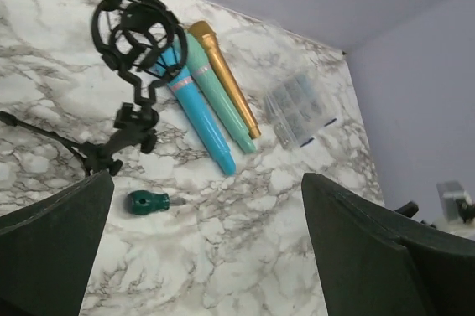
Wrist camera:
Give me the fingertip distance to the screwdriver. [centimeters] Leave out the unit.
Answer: 30.0
